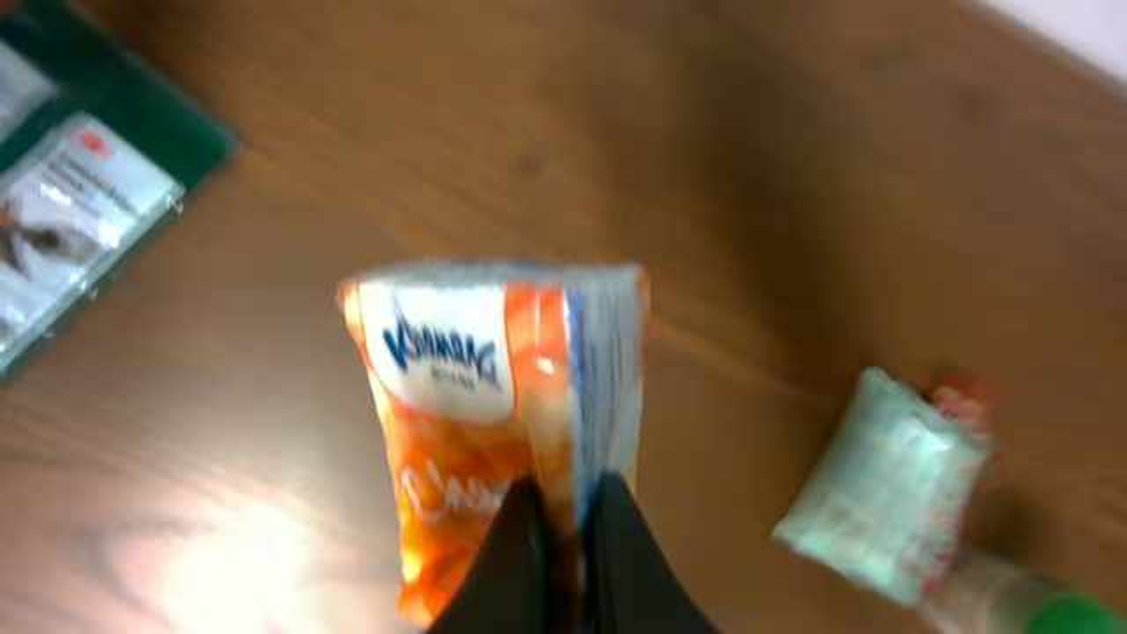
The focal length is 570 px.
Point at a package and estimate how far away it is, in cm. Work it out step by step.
Location: (874, 513)
Endpoints: (844, 574), (936, 410)
Apparent span = √((936 − 844)² + (574 − 410)²) = 188 px
Physical span ≈ 13.2 cm
Depth = focal length × physical span / apparent span = 570 × 13.2 / 188 = 40.0 cm
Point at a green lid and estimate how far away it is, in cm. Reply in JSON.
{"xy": [1066, 608], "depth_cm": 34.5}
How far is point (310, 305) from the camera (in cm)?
34.3
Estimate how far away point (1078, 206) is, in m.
0.458
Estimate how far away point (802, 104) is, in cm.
41.5
